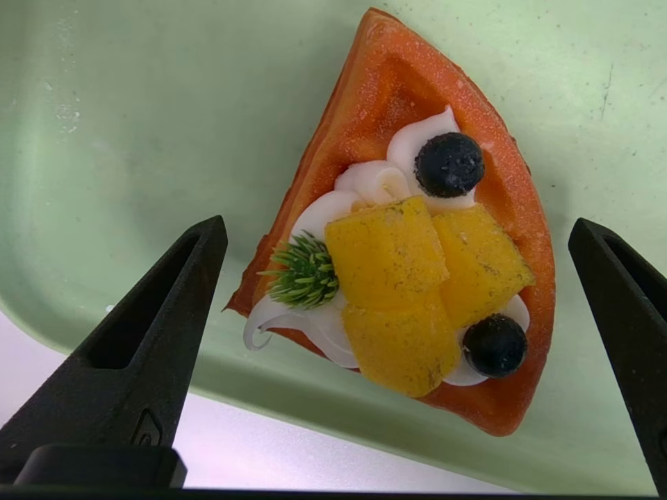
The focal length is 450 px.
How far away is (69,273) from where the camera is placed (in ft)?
0.492

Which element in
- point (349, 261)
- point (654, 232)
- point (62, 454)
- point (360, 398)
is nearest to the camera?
point (62, 454)

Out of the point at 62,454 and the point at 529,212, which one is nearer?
the point at 62,454

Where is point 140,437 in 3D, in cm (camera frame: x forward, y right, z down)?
(7.4, -3.1, 3.0)

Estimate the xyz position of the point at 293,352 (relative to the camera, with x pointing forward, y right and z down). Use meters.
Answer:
(0.152, -0.013, 0.034)

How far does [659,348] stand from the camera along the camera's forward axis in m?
0.076

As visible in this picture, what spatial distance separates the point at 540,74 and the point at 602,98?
0.019m

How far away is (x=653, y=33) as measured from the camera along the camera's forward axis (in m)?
0.114

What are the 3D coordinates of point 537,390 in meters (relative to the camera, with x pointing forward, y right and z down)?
(0.149, 0.069, 0.048)

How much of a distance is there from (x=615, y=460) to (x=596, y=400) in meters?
0.027

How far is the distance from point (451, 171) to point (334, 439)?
11.9 centimetres

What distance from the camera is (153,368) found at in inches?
3.11

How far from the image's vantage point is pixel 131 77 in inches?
5.09

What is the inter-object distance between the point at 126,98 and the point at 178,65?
1.8 cm

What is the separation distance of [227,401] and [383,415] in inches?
2.09

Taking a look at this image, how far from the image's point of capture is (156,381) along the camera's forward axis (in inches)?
3.16

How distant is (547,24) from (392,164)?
6.7 cm

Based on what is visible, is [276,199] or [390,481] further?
[390,481]

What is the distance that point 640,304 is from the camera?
82 mm

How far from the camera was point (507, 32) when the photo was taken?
0.117 meters

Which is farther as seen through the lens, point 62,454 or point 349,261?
point 349,261

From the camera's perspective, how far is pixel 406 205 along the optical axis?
0.082 m

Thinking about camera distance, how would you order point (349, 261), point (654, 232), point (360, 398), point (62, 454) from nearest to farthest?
1. point (62, 454)
2. point (349, 261)
3. point (654, 232)
4. point (360, 398)
